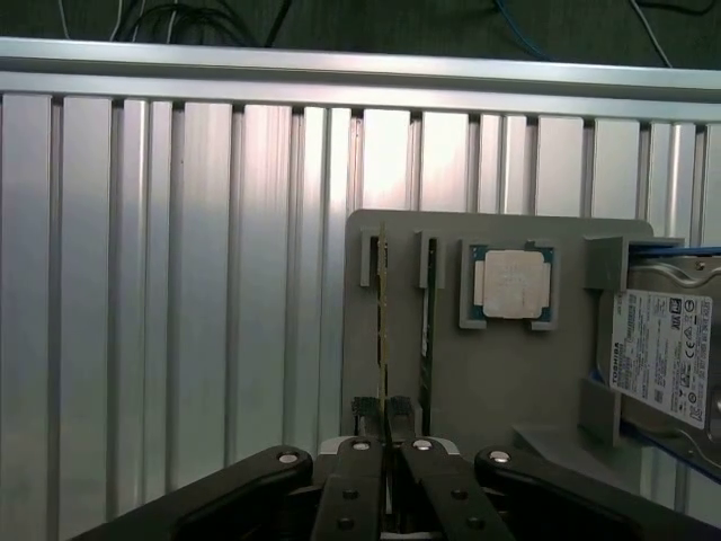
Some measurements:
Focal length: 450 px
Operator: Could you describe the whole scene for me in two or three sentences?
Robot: A black robotic gripper reaches in from the bottom over a grey holder that carries computer parts, including a square processor, two thin upright boards and a Toshiba hard drive at the right. The holder sits on a ridged, shiny metal surface. Beyond the surface's edge, some loose cables lie on a dark green floor.
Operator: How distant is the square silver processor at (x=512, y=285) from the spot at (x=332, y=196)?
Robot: 13.1 cm.
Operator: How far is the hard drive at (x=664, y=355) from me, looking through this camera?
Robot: 22.9 cm.
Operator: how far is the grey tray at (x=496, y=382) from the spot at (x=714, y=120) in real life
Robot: 23.9 cm.
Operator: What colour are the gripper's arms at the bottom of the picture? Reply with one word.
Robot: Black
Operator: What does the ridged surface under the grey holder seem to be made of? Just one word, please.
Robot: Metal
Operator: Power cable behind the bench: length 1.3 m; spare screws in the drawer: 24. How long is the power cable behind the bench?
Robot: The power cable behind the bench is 1.3 m long.
